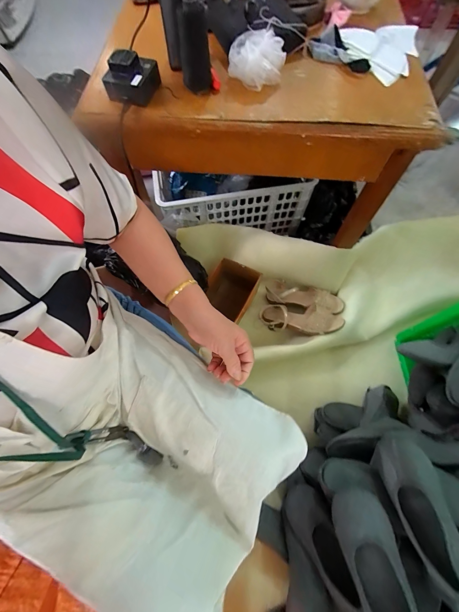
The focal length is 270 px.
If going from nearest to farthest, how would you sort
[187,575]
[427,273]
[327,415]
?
[187,575] < [327,415] < [427,273]

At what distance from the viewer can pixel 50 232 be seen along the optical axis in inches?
8.79

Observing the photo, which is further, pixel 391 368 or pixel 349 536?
pixel 391 368

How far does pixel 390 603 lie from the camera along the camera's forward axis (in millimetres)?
458

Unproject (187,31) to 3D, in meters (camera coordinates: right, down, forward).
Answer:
(-0.064, -0.417, 0.407)

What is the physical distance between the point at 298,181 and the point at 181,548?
2.800ft

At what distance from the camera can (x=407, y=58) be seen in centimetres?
51.8

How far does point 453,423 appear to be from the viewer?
0.624m

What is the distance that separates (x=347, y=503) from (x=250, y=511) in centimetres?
24.6

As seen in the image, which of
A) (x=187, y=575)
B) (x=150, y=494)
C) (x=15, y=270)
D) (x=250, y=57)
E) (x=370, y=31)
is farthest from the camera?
(x=370, y=31)

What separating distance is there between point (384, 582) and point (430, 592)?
98 mm

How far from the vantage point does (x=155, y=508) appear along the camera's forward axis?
375mm

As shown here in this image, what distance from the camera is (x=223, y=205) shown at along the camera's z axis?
0.835 meters

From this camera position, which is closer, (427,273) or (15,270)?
(15,270)

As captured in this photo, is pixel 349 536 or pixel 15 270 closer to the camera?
pixel 15 270

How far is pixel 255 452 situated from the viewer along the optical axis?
1.213ft

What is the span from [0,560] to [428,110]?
1.299 meters

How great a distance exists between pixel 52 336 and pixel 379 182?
0.628 meters

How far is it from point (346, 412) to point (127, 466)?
0.585m

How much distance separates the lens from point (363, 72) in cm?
48.5

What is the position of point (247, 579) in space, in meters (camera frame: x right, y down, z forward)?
(0.044, 0.676, 0.661)

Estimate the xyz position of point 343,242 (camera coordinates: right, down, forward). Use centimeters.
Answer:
(31.3, -17.4, 73.3)

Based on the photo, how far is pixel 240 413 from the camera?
401mm
